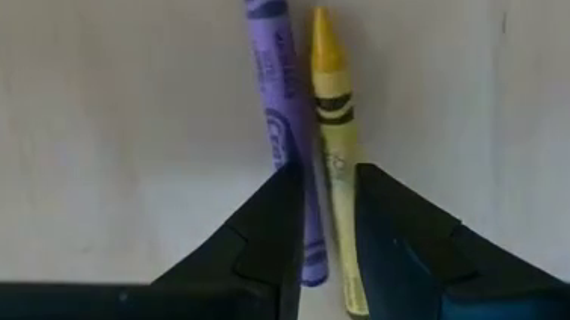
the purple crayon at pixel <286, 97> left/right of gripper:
Left.
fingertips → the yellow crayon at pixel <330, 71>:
0.027 meters.
